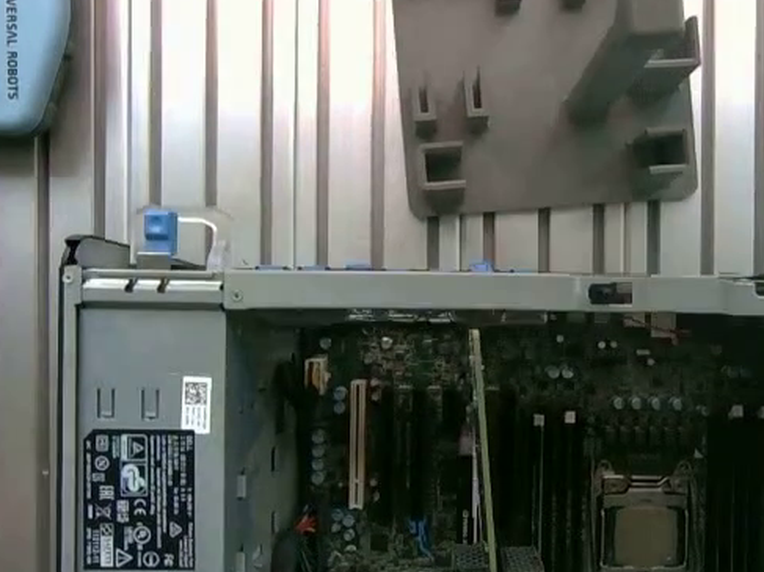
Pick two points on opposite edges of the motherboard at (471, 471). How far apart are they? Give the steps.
True size: about 31.0 cm
Opposite edges: (302, 470), (751, 473)
Size in pixels = sqrt((751 - 302)^2 + (473 - 470)^2) = 449 px
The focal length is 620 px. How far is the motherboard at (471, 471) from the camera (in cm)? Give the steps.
Depth = focal length * true size / size in pixels = 620 * 31.0 / 449 = 42.8 cm
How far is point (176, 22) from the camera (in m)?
0.44
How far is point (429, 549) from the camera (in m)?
0.43
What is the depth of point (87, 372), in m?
0.28
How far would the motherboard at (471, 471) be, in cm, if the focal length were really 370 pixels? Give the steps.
Depth = focal length * true size / size in pixels = 370 * 31.0 / 449 = 25.5 cm
